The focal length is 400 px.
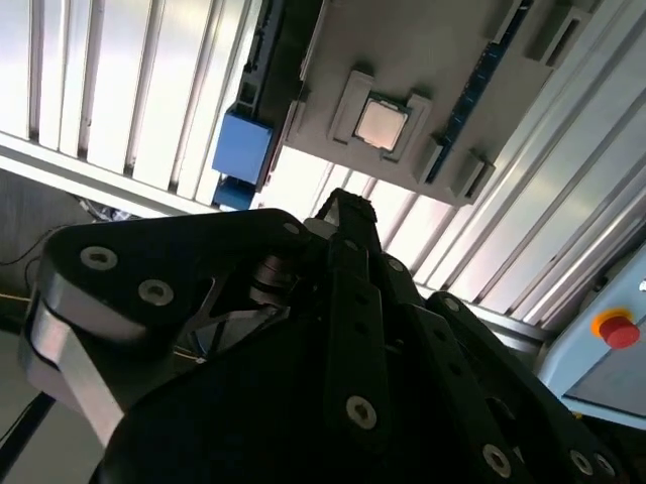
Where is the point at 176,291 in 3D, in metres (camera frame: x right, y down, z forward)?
(-0.028, 0.010, 0.076)

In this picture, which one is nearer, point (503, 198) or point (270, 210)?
point (270, 210)

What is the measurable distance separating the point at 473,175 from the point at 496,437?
0.27 meters

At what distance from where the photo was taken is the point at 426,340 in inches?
3.54

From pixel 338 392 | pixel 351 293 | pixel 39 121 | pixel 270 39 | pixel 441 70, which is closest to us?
pixel 338 392

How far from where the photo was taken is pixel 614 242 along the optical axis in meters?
0.38

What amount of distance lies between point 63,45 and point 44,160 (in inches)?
4.12

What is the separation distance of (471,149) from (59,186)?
14.22 inches

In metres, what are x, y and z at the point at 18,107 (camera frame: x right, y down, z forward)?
(-0.248, -0.109, 0.325)

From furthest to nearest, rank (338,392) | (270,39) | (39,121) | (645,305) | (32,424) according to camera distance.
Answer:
(32,424)
(645,305)
(39,121)
(270,39)
(338,392)

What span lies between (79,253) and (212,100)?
273 mm

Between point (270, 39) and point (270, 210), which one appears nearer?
point (270, 210)

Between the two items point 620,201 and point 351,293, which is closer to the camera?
point 351,293

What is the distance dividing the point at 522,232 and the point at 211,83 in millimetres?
303

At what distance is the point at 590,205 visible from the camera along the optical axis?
35.5 centimetres

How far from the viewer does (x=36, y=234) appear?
1.40m

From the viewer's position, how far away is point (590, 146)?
0.33 metres

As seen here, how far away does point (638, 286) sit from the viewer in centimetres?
35.5

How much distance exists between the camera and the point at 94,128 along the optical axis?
0.33m

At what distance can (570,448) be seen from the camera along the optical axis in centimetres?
8.2

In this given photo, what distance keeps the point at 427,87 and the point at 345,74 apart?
6.2cm

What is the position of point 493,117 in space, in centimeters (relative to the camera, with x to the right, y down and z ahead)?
(13.4, -9.5, 30.9)

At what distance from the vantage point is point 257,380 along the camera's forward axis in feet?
0.23
